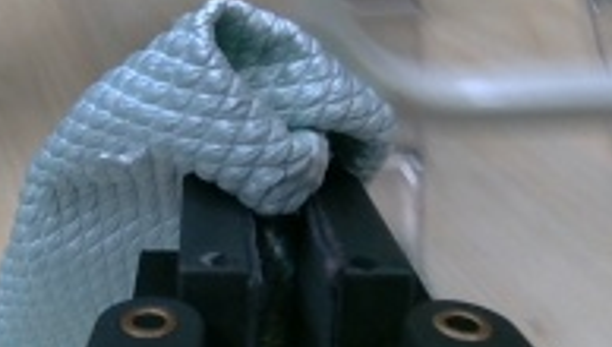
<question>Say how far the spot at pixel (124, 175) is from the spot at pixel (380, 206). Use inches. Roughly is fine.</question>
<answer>They're about 5 in apart.</answer>
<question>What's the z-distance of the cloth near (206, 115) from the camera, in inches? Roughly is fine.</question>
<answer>It's 3 in away.</answer>
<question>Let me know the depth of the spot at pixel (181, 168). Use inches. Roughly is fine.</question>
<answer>I'd say 4 in.</answer>
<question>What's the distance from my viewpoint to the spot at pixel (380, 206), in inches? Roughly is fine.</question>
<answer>It's 8 in away.</answer>
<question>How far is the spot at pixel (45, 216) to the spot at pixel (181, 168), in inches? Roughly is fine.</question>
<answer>I get 1 in.</answer>
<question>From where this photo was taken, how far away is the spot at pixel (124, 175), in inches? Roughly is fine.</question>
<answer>That's 4 in.</answer>
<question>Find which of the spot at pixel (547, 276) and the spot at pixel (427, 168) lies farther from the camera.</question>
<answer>The spot at pixel (427, 168) is deeper.</answer>
